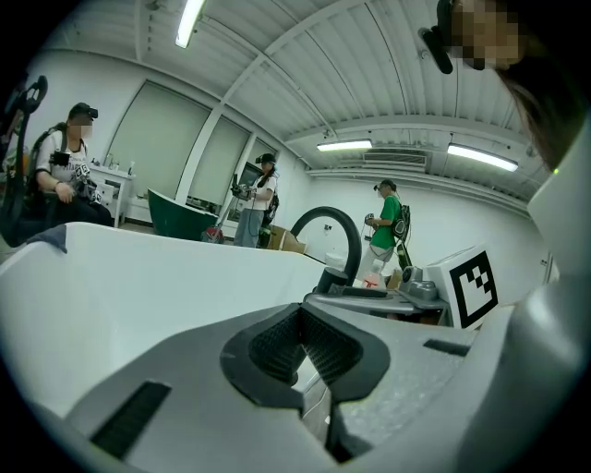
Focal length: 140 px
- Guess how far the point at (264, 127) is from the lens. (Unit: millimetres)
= 2671
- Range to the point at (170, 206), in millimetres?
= 1576
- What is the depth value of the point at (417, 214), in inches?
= 98.6
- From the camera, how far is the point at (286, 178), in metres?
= 3.711
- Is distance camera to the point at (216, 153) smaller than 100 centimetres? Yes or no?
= no
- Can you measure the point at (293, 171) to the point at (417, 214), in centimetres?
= 337.1
